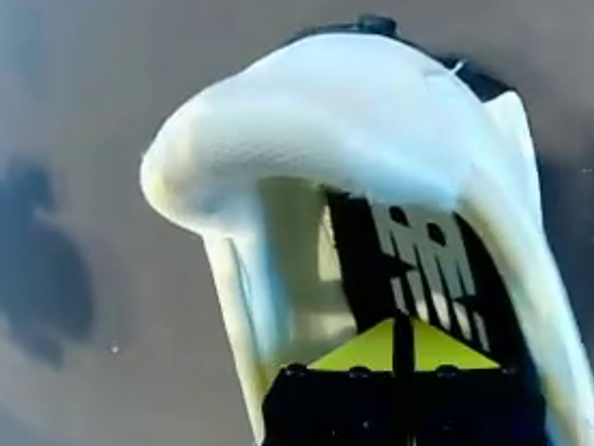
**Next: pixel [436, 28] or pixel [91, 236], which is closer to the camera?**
pixel [436, 28]

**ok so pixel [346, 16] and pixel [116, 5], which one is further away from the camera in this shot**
pixel [116, 5]

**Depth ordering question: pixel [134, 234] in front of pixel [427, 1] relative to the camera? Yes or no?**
no

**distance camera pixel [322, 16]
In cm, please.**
approx. 16.9 cm

